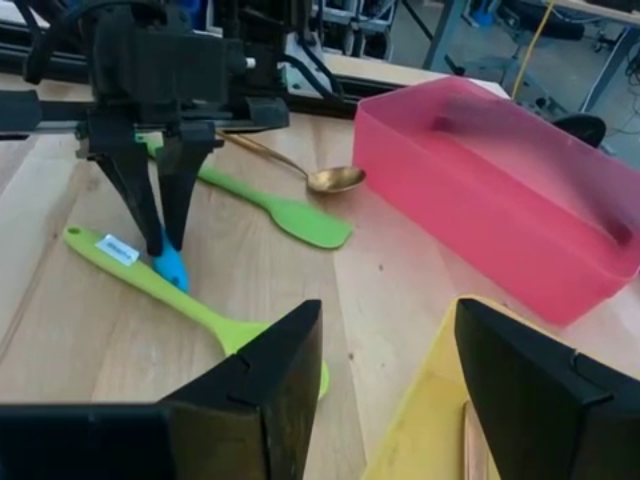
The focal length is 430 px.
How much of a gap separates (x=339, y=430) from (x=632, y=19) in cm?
256.0

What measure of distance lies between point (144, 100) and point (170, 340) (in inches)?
5.30

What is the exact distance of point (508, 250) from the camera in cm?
32.1

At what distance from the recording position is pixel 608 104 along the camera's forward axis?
2951 millimetres

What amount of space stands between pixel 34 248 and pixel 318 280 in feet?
0.612

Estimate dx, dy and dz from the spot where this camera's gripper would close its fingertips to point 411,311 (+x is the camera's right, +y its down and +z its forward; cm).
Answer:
(4.9, 3.3, 20.1)

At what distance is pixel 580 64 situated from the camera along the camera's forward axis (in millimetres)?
3412

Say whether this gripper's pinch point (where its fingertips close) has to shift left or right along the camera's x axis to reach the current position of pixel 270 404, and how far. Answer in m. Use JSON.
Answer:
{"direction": "left", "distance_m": 0.024}

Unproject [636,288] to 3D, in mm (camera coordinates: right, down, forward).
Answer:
(292, 45, 377)

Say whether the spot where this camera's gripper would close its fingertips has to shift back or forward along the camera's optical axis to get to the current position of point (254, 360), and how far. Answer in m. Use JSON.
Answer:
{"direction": "back", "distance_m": 0.037}

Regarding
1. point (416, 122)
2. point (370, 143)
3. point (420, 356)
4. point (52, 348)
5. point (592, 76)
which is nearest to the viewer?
point (52, 348)

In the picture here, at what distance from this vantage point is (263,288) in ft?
0.981

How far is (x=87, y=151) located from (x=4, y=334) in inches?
4.31

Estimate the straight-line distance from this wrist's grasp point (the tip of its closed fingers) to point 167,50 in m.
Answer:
0.175

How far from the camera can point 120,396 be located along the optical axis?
231mm

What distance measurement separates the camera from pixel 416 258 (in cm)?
35.0

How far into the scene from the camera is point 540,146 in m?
0.449

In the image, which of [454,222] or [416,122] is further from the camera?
[416,122]

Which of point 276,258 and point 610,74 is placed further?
point 610,74

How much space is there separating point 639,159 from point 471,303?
324.2cm

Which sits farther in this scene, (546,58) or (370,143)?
(546,58)

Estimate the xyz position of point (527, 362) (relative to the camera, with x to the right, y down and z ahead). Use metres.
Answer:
(0.035, 0.020, 0.069)

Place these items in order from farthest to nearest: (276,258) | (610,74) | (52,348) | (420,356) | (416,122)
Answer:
(610,74), (416,122), (276,258), (420,356), (52,348)

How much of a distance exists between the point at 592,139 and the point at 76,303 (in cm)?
59.0

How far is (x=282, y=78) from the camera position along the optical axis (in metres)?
0.475

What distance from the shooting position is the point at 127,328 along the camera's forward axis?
26.0 cm

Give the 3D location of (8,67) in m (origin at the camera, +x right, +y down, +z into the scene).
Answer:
(-0.293, -0.163, 0.424)
